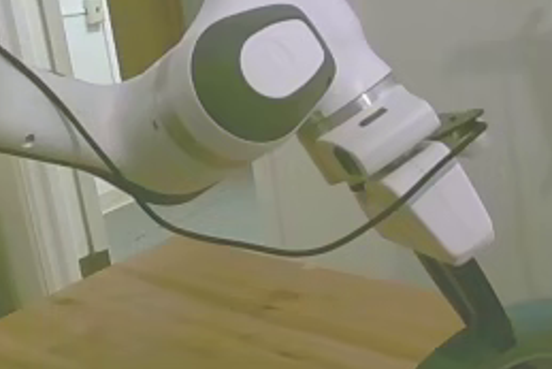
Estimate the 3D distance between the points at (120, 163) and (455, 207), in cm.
23.5
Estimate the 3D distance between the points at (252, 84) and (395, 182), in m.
0.113
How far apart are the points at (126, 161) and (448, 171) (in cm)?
22.4
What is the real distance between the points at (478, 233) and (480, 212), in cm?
1.4
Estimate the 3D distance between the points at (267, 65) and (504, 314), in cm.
26.1
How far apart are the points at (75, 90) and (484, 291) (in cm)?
32.6
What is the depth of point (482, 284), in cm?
61.0
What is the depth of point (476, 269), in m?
0.607
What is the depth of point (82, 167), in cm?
59.9
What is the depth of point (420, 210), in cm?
53.9
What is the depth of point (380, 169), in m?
0.550
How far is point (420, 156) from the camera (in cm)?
55.1
